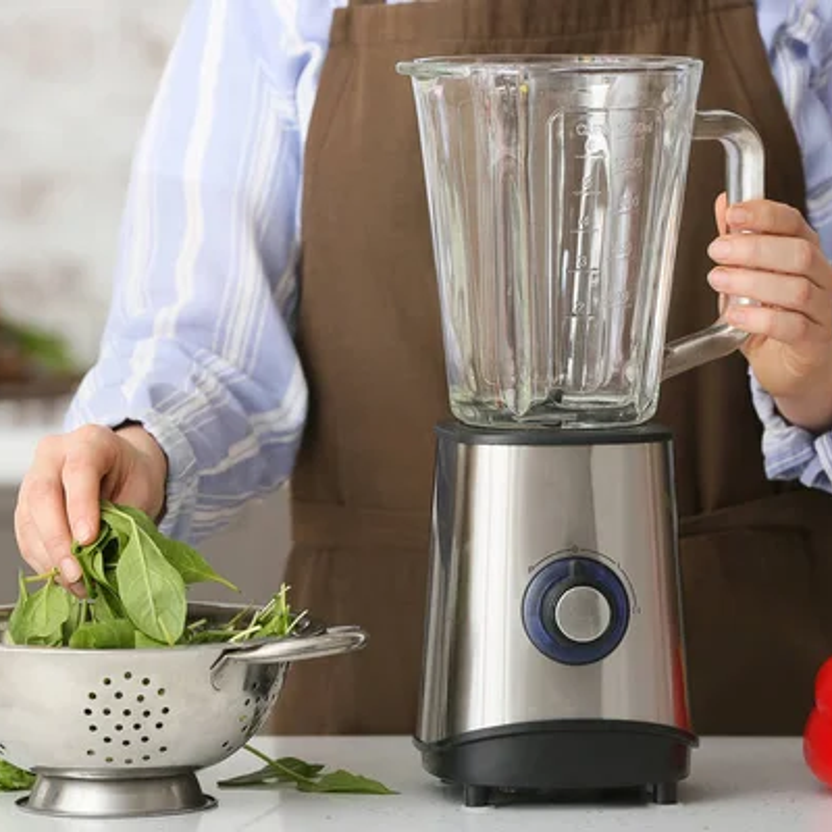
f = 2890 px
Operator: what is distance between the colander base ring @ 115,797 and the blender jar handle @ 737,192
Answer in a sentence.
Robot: That's roughly 0.45 m.
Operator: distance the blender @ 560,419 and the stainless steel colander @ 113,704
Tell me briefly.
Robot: About 0.28 m apart.
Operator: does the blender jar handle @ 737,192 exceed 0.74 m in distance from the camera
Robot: yes
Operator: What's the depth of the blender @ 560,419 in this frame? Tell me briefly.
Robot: Roughly 1.52 m.
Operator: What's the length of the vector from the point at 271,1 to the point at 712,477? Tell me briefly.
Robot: Somewhere around 0.43 m.
